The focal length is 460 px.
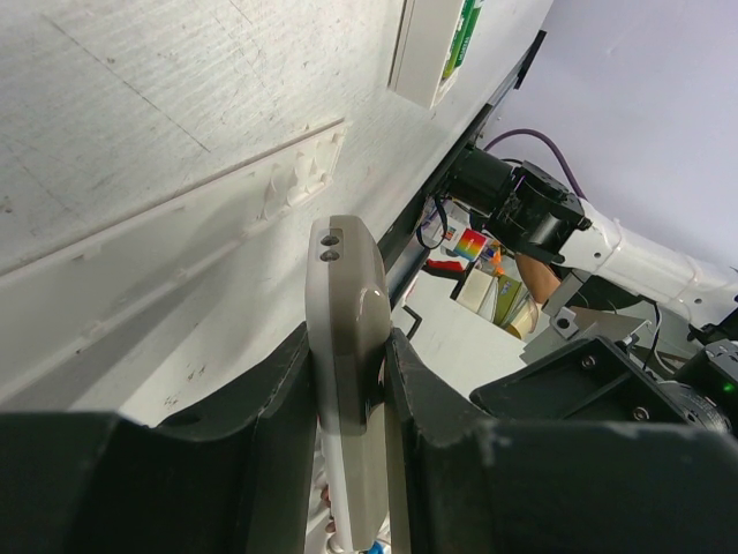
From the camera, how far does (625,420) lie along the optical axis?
195mm

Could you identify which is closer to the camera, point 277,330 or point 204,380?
point 204,380

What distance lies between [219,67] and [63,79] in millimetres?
36

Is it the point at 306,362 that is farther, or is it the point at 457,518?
the point at 306,362

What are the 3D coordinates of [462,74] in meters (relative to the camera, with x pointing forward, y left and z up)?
(0.329, -0.070, 0.151)

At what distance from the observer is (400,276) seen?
714 mm

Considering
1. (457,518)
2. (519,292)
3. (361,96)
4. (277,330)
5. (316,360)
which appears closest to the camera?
(457,518)

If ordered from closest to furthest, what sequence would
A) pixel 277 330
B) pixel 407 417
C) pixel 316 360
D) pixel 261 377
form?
1. pixel 407 417
2. pixel 261 377
3. pixel 316 360
4. pixel 277 330

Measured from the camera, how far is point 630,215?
2.545ft

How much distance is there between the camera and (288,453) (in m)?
0.093

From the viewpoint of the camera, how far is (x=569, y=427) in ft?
0.109

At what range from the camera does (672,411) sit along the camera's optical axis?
0.618ft

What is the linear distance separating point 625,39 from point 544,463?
0.756 metres

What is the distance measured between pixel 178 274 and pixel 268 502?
0.071 metres

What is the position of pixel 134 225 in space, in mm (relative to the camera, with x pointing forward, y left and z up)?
(97, 50, 12)

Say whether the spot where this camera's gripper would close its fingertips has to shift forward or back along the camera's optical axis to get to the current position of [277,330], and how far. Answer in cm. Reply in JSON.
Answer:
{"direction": "forward", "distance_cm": 9.7}

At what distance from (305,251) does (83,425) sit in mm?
186

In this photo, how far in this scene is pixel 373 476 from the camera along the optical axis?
0.505 feet

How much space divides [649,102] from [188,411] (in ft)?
2.535

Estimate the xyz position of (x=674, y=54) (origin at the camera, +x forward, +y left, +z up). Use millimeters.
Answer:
(595, -408, 302)

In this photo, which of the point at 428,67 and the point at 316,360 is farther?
the point at 428,67

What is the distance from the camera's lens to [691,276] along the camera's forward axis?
0.470m

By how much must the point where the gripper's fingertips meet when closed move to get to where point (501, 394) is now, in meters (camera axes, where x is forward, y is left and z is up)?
(0.031, -0.059, -0.027)

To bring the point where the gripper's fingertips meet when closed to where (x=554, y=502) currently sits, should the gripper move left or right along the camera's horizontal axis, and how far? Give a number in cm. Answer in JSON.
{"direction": "right", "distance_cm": 1.8}

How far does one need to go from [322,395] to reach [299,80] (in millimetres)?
90

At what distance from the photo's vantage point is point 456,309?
290.4 centimetres

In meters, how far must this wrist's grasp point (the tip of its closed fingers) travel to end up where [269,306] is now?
0.075
